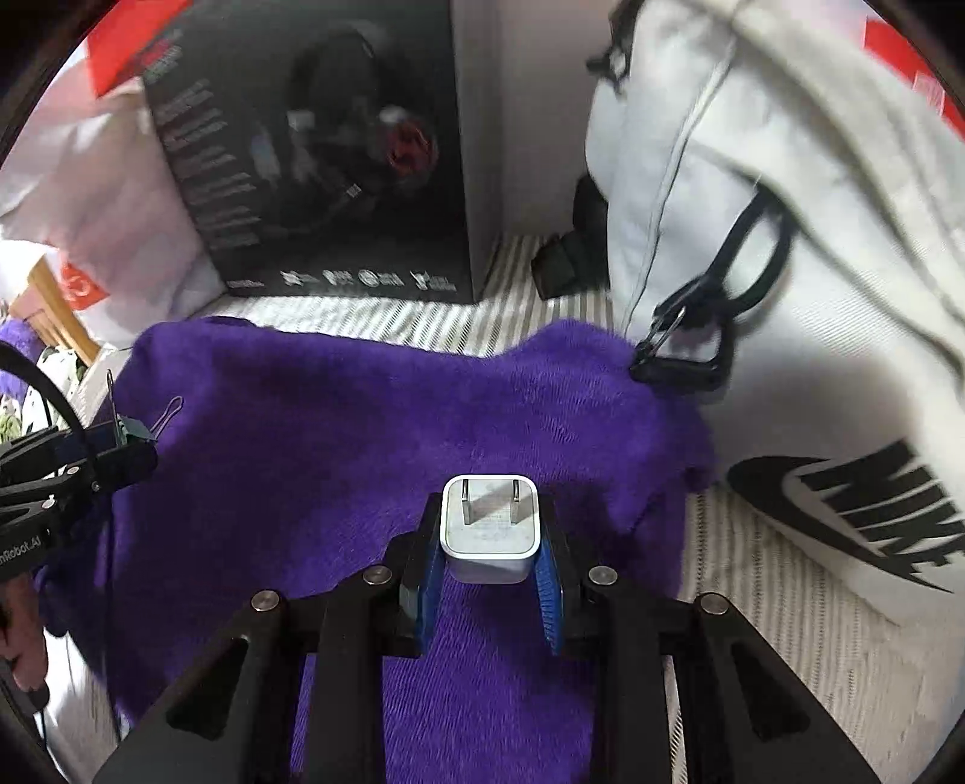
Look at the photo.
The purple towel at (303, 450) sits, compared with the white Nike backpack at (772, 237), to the left in the photo.
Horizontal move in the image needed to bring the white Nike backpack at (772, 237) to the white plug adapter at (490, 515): left.
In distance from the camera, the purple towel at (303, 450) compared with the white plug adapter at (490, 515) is farther.
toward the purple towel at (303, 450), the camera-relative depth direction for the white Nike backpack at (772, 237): farther
